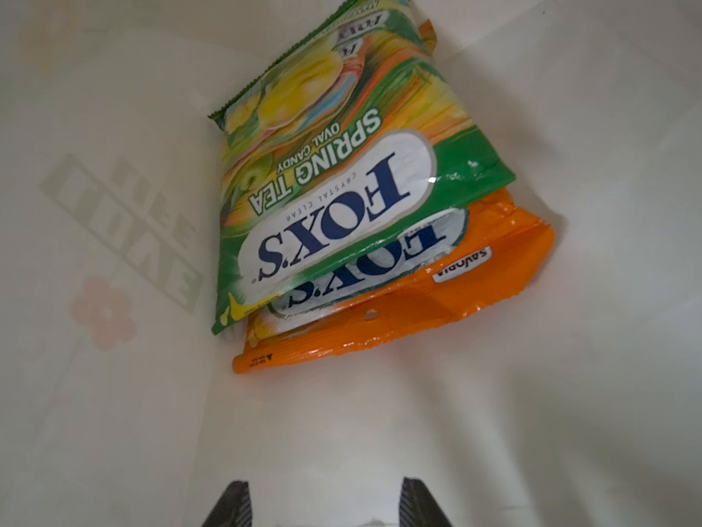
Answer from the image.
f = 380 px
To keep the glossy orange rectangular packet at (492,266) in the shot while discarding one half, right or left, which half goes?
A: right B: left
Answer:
B
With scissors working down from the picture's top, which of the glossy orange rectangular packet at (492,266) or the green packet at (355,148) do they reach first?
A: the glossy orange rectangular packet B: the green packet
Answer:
B
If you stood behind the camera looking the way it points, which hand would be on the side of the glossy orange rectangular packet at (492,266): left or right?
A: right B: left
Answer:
A
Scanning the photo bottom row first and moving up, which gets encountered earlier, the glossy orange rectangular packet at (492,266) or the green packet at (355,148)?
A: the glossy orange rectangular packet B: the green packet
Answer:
A
